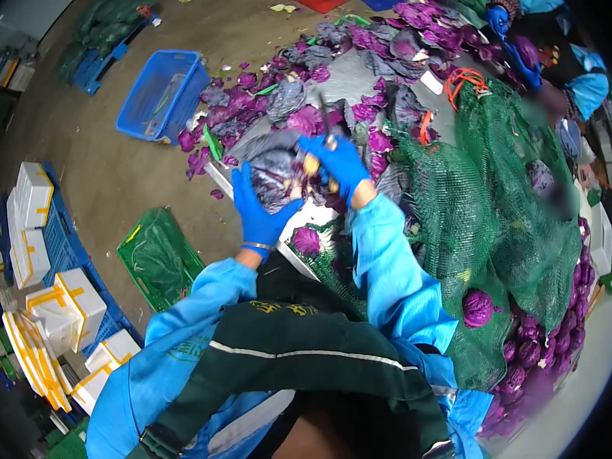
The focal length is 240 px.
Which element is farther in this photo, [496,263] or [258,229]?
[496,263]

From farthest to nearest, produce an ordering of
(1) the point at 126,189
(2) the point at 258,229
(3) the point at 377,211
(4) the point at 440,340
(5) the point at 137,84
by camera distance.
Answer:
1. (1) the point at 126,189
2. (5) the point at 137,84
3. (2) the point at 258,229
4. (3) the point at 377,211
5. (4) the point at 440,340

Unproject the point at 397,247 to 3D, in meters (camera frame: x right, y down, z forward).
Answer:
(0.137, 0.026, 0.331)

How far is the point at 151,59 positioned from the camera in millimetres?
908

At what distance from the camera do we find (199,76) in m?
1.07

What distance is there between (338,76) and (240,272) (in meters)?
0.53

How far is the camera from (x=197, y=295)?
36.0cm

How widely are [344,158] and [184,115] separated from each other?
1268 millimetres

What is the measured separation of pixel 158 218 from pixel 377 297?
48.19 inches

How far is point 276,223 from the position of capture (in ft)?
1.32

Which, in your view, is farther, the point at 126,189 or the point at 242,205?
the point at 126,189

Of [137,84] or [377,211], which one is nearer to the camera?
[377,211]

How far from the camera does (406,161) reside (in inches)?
17.87

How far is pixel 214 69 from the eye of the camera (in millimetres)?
1213

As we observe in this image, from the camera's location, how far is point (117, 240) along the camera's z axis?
1.38 m

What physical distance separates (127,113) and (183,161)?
1.727 feet

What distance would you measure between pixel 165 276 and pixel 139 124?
1004 millimetres

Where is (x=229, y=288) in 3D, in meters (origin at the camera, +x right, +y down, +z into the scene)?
(-0.121, 0.094, 0.351)

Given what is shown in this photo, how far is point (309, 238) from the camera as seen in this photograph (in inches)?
21.19

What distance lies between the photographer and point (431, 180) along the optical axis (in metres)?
0.42

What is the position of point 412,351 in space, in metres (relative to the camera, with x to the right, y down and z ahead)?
(0.129, 0.143, 0.229)

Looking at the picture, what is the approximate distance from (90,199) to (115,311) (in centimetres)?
98.3

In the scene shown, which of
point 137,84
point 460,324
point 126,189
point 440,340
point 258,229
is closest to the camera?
point 440,340
